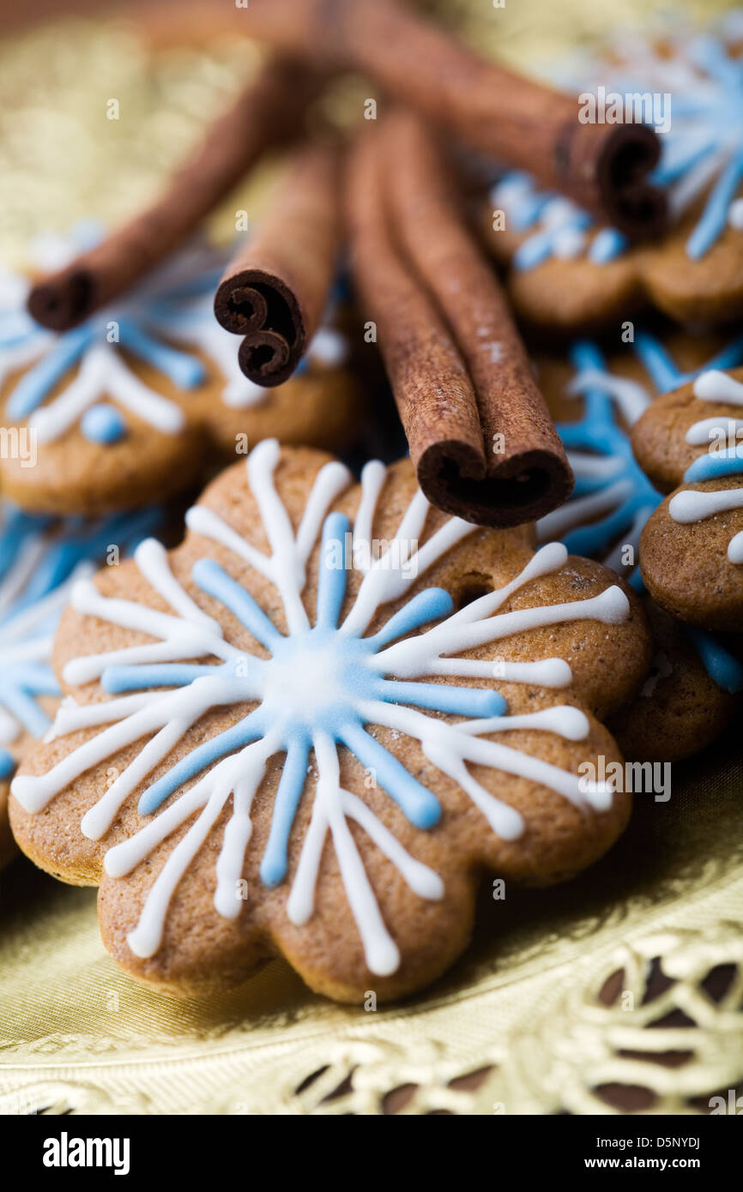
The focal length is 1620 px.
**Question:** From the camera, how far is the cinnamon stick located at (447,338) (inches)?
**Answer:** 7.7 in

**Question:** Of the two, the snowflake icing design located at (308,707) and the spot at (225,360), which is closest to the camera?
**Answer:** The snowflake icing design located at (308,707)

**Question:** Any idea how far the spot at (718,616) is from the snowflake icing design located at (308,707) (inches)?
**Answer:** 1.8 in

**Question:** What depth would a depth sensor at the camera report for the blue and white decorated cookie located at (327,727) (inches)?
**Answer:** 7.0 in

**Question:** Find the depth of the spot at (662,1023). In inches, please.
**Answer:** 6.3 in

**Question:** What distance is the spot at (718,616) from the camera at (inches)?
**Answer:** 6.9 in

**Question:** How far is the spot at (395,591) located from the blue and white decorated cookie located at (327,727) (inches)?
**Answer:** 0.7 in

